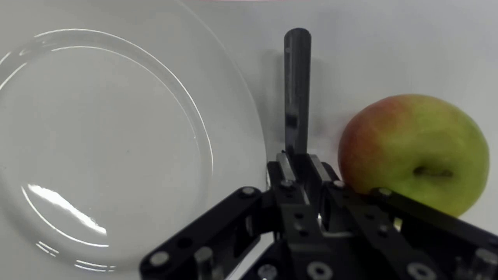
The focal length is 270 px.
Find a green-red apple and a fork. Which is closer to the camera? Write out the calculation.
Green-red apple: pixel (408, 144), depth ≈ 12.3 cm
Fork: pixel (297, 82), depth ≈ 16.2 cm
Compare the depths: 12.3 < 16.2
Closer: green-red apple
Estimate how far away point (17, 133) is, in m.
0.203
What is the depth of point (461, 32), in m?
0.166
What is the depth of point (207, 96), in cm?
18.4
